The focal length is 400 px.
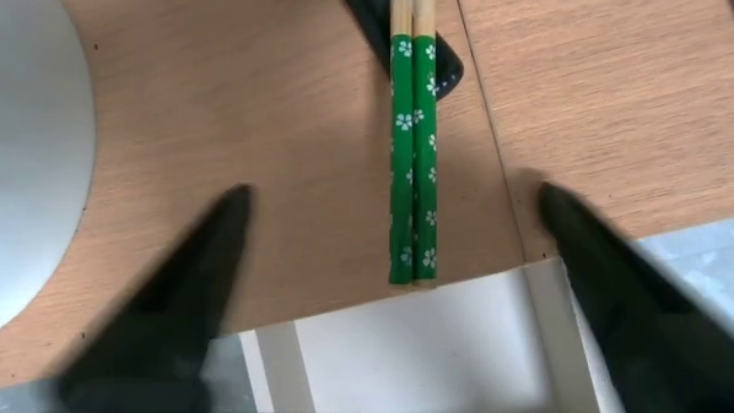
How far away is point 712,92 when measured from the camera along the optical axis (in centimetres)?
13.4

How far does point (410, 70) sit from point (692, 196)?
0.107m

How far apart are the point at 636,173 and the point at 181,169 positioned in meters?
0.163

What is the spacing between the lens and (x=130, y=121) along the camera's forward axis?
0.153m

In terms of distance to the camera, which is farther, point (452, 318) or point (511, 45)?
point (452, 318)

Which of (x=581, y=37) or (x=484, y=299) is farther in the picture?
(x=484, y=299)

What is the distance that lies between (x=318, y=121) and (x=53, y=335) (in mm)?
128

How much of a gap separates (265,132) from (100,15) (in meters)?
0.081

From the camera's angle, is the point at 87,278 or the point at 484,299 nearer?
the point at 87,278

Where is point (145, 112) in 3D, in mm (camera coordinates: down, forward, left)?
(-36, 153, 85)

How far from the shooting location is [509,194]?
0.141 m

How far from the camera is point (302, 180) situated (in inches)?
5.77

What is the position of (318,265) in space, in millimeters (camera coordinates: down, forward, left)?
(21, 146, 18)

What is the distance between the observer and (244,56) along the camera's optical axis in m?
0.151

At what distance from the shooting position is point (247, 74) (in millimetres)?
150

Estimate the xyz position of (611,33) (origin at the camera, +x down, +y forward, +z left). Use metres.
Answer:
(-0.061, 0.139, -0.085)

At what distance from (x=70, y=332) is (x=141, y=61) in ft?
0.350

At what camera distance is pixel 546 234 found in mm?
136

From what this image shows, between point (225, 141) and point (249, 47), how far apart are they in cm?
3.7

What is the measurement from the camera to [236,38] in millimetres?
151

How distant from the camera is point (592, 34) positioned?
0.140m
